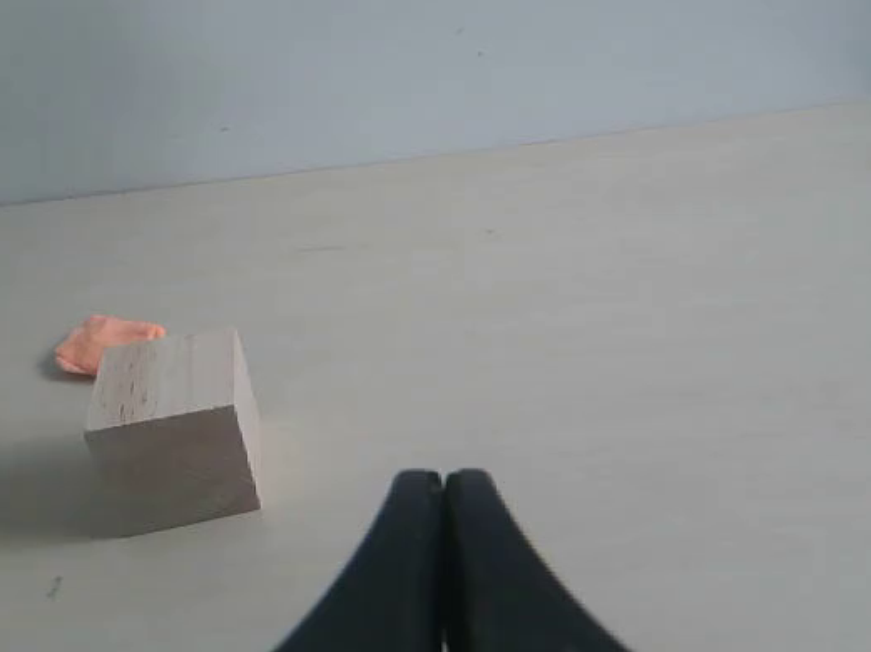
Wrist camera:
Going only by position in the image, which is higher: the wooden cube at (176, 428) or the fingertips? In the image, the wooden cube at (176, 428) appears higher than the fingertips.
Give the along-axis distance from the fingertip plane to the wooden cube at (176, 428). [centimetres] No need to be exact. To be level with the wooden cube at (176, 428), the gripper must still advance 19 centimetres.
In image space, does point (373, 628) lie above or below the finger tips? Point (373, 628) appears below the finger tips in the image.
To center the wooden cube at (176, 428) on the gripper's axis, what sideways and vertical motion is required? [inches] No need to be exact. To line the gripper up with the wooden cube at (176, 428) in its own frame, it should move 4 inches to the left and 4 inches down.
